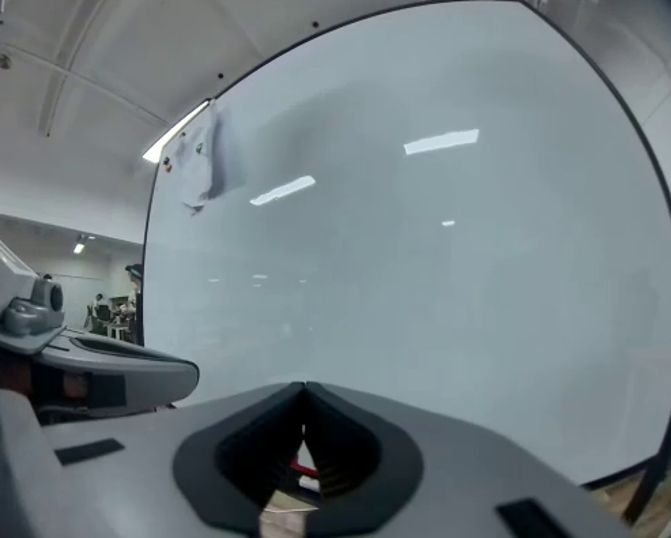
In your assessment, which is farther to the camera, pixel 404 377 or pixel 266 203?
pixel 266 203

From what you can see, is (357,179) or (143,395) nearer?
(143,395)

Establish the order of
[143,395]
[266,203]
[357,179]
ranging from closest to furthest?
[143,395] → [357,179] → [266,203]

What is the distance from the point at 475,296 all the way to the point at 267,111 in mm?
480

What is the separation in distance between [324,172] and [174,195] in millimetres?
474

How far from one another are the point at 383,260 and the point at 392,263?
0.45 inches

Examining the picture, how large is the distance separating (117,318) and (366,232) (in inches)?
194.36

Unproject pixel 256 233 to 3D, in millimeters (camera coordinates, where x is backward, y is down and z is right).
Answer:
(-319, -60, -128)

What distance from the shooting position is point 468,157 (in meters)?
0.218

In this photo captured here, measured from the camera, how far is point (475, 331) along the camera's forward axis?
19.5 cm

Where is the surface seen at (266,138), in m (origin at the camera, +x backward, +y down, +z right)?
(-0.344, -0.253, -0.124)

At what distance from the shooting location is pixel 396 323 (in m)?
0.226

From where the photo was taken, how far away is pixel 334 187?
0.277 m

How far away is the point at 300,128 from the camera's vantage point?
31.6cm

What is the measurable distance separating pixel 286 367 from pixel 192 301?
0.872 feet

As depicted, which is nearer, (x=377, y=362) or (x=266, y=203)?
(x=377, y=362)

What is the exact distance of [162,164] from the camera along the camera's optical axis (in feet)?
1.783

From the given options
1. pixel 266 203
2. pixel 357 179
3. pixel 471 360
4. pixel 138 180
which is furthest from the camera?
pixel 138 180

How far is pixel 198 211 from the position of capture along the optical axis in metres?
0.398

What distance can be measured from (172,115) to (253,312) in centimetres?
297.4

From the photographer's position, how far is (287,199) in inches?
11.96

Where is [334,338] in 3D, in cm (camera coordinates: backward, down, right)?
(-24.9, 8.7, 0.0)

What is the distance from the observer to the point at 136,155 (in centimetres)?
198.9
